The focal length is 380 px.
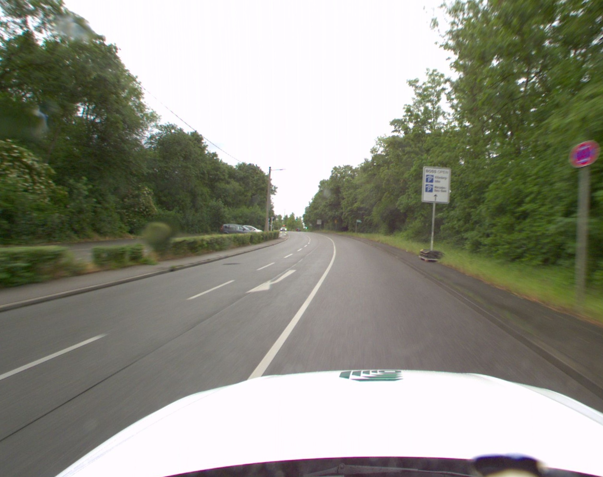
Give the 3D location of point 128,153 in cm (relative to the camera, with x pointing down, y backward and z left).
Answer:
(-829, -4033, 1638)

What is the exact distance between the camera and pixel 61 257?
39.2 feet

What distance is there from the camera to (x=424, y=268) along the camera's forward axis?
12791mm

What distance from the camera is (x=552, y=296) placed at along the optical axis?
6522 millimetres

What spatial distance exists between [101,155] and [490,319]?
4102cm

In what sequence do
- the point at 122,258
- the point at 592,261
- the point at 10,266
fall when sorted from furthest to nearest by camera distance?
1. the point at 122,258
2. the point at 10,266
3. the point at 592,261

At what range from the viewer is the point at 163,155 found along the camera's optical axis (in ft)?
177

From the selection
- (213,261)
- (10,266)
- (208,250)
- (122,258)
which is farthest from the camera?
(208,250)

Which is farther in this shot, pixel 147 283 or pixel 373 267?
pixel 373 267

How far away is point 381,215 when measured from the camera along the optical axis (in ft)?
149

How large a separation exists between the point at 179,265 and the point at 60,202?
20.6 m

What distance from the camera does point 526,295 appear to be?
7.33m

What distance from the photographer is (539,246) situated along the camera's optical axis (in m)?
11.6

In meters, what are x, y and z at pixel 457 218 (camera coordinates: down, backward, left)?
(-1.18, -21.19, -9.33)

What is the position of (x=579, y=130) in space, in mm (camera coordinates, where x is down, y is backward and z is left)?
(-2568, -8087, -6746)

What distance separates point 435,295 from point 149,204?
4257 centimetres

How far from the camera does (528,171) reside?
11604mm

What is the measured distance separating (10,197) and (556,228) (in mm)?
28766

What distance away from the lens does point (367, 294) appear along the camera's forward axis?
866 centimetres

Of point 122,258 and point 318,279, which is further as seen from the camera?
point 122,258

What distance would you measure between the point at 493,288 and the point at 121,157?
3713 centimetres

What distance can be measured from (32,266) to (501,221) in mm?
14547

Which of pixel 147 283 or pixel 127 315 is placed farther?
pixel 147 283
